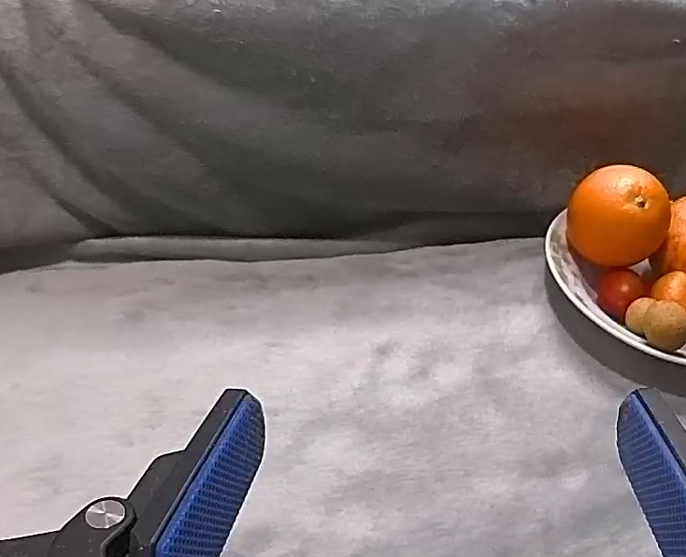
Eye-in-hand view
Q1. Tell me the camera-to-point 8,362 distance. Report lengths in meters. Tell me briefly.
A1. That's 0.305 m.

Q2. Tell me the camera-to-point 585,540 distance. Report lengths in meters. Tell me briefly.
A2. That's 0.218 m.

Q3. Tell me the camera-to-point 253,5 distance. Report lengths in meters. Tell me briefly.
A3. That's 0.286 m.

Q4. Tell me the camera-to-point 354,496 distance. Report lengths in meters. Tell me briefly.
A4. That's 0.247 m.

